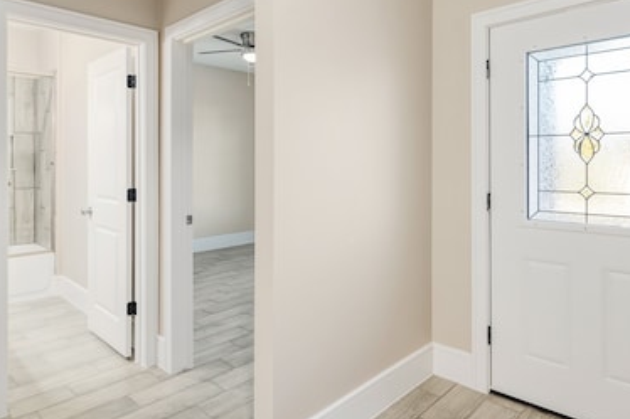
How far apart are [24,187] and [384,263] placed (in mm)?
4624

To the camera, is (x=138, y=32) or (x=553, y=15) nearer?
(x=553, y=15)

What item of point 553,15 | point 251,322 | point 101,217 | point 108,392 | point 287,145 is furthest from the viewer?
point 251,322

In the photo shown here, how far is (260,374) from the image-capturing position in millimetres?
1908

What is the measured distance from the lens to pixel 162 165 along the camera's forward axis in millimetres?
2787

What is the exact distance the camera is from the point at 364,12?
2122 millimetres

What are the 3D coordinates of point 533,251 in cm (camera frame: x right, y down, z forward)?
(112, 20, 237)

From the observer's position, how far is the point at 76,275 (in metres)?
3.99

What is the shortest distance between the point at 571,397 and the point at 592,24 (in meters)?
1.81

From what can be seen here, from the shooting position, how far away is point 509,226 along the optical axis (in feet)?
7.98

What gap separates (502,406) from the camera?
249cm

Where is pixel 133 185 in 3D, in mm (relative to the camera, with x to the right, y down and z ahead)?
(-1185, -165, 2854)

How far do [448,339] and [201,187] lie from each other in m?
4.68

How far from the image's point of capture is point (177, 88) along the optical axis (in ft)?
8.88

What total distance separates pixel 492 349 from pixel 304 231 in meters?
1.38

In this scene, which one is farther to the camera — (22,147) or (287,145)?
(22,147)

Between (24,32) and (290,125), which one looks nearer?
(290,125)

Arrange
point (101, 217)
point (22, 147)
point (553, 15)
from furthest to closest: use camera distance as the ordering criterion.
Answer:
point (22, 147) > point (101, 217) > point (553, 15)

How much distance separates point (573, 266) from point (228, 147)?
544 cm

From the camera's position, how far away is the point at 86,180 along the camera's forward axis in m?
3.61

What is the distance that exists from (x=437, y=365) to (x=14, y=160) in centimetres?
494

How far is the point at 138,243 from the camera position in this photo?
2.87 meters

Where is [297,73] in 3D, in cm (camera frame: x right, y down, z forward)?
(-8, -58, 181)
